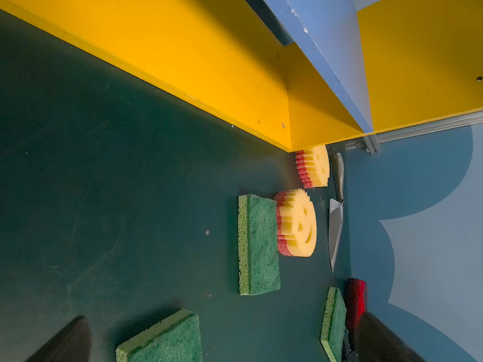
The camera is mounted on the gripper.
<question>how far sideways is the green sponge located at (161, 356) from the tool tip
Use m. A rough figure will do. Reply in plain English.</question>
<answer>Relative to the jaws, the side-to-side position of the green sponge located at (161, 356) is 0.05 meters left.</answer>
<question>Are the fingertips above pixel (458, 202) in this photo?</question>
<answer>No.</answer>
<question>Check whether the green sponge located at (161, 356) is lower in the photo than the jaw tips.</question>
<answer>Yes.</answer>
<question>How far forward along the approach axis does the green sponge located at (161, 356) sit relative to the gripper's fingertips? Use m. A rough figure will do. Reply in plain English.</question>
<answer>In the pointing direction, the distance still to close between the jaws and the green sponge located at (161, 356) is 0.06 meters.</answer>
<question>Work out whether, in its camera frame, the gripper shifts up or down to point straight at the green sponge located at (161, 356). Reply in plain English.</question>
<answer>In the wrist camera frame, the gripper points at the green sponge located at (161, 356) by going down.</answer>
